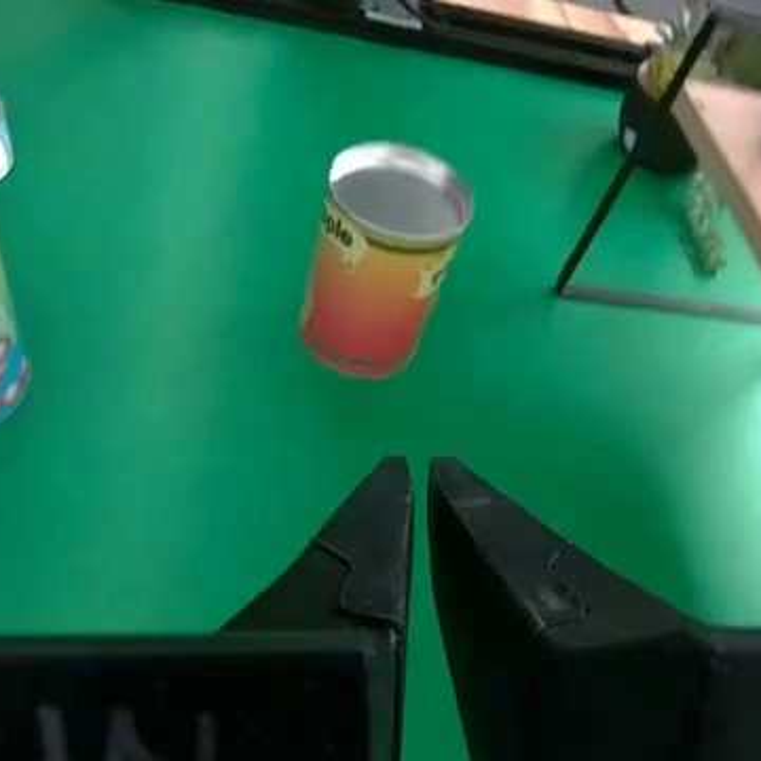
Ignore everything else; how wide is the orange-labelled can?
Roughly 0.061 meters.
What's your best estimate of how long the orange-labelled can is?
Roughly 0.116 meters.
Give me the depth of the orange-labelled can.
Roughly 0.304 meters.
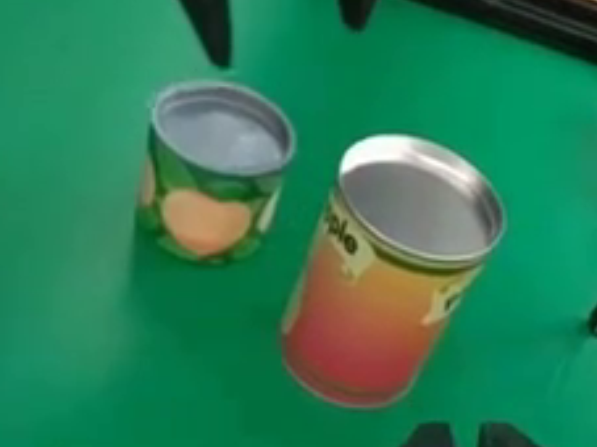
Ignore everything else; how wide is the taller orange can?
Roughly 0.063 meters.
What's your best estimate of how long the taller orange can is?
Roughly 0.119 meters.
Give me the depth of the taller orange can.
Roughly 0.313 meters.
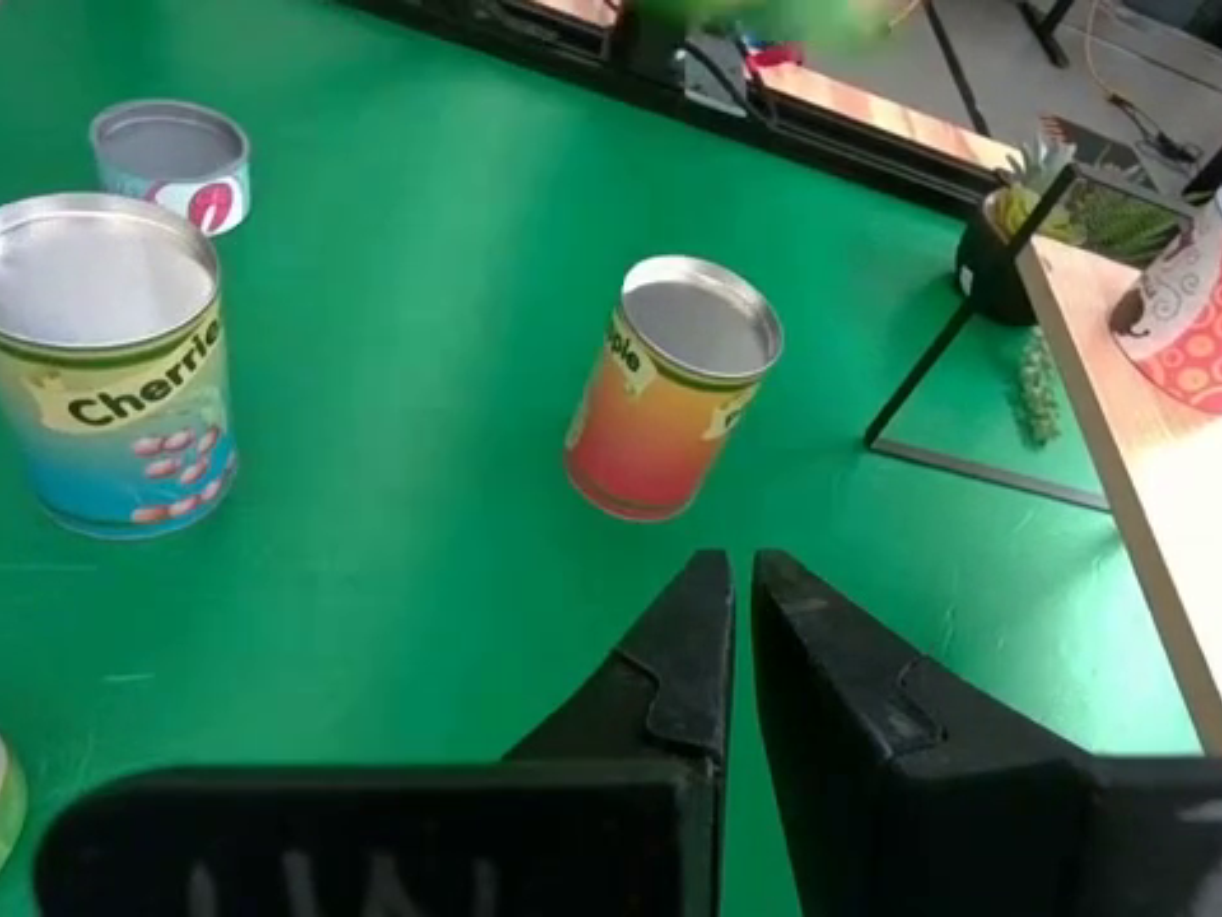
Ignore everything else; how wide is the orange can?
Roughly 0.061 meters.
What's your best estimate of how long the orange can is?
Roughly 0.117 meters.
Give me the depth of the orange can.
Roughly 0.313 meters.
